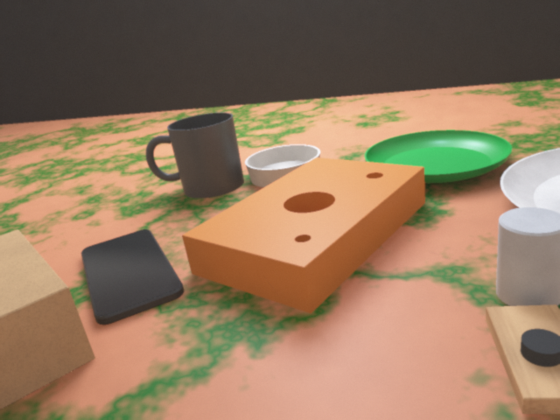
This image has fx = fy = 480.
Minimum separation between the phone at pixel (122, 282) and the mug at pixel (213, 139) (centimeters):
9.6
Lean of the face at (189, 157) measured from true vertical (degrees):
1
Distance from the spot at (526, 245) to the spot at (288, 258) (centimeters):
14.9
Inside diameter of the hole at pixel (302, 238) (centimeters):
1.3
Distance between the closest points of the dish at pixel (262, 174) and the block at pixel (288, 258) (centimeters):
2.7
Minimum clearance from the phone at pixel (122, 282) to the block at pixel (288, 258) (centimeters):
1.2
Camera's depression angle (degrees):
23
